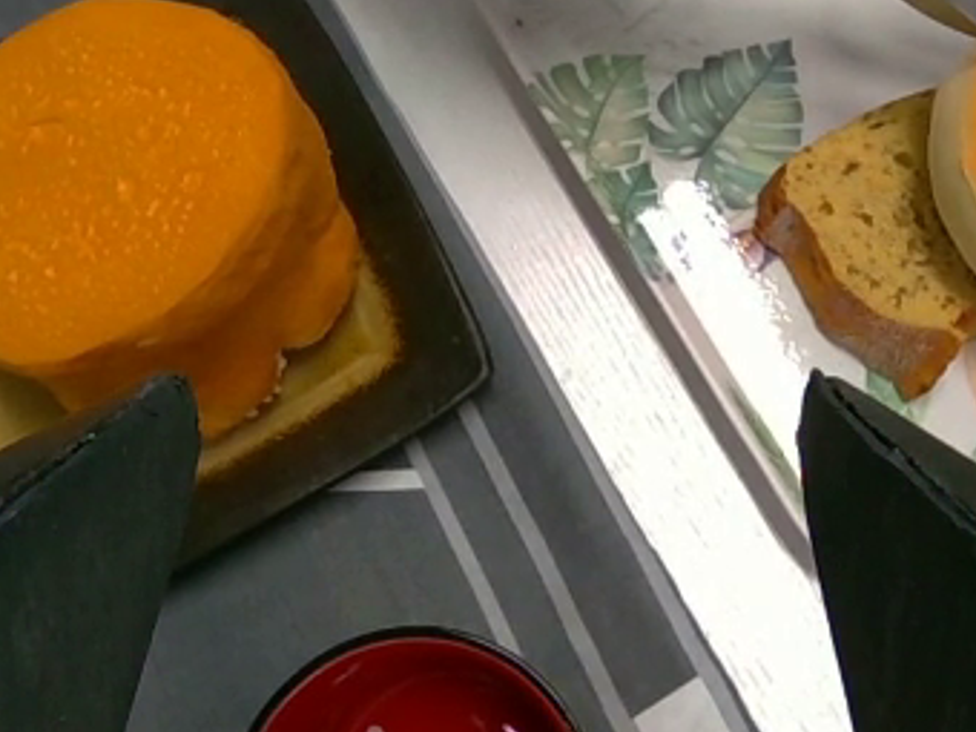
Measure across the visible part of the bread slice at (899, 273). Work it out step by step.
Real size ≈ 8.3 cm
Endpoints: (820, 139), (952, 361)
Apparent size = √((952 - 820)² + (361 - 139)²) = 258 px
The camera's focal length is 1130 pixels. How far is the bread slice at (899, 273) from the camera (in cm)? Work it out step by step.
Distance = focal length · real size / apparent size = 1130 · 8.3 / 258 = 36.4 cm
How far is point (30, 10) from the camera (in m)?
0.431
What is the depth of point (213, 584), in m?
0.355
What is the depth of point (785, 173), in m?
0.368
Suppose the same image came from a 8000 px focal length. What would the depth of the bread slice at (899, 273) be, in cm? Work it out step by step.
Distance = focal length · real size / apparent size = 8000 · 8.3 / 258 = 257.4 cm
